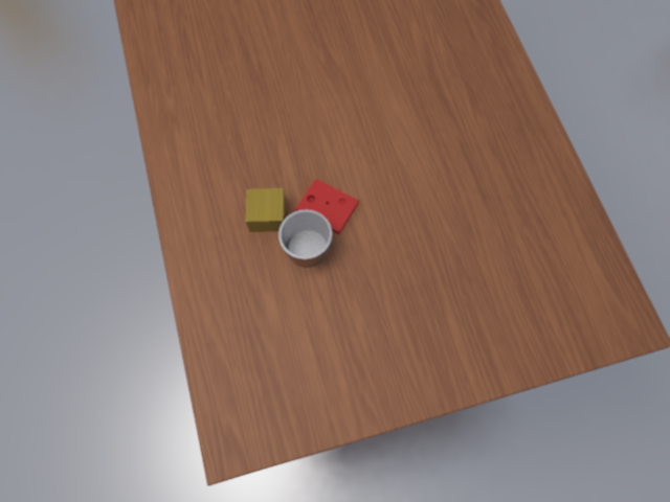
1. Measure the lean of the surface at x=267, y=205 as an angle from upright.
Roughly 90 deg
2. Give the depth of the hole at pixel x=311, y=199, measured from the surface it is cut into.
Roughly 0.012 meters
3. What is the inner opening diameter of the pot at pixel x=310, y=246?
Roughly 0.093 meters
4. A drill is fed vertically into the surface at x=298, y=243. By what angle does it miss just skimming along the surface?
Roughly 90 deg
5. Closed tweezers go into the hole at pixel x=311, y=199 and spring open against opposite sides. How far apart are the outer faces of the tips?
Roughly 0.018 meters
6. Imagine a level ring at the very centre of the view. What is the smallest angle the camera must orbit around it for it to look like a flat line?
Roughly 69 deg
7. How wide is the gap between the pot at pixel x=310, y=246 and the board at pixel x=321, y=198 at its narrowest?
Roughly 0.012 meters
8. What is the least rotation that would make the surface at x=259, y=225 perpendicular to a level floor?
Roughly 2 deg
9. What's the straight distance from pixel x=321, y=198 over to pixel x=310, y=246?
Roughly 0.104 meters
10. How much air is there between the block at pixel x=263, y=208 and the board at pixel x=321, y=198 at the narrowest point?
Roughly 0.021 meters
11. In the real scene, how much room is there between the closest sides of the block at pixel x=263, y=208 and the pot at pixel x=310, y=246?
Roughly 0.010 meters
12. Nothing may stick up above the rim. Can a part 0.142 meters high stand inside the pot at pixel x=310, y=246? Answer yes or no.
No
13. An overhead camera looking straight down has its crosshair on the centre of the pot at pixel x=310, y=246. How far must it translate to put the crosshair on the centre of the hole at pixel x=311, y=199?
Roughly 0.102 meters
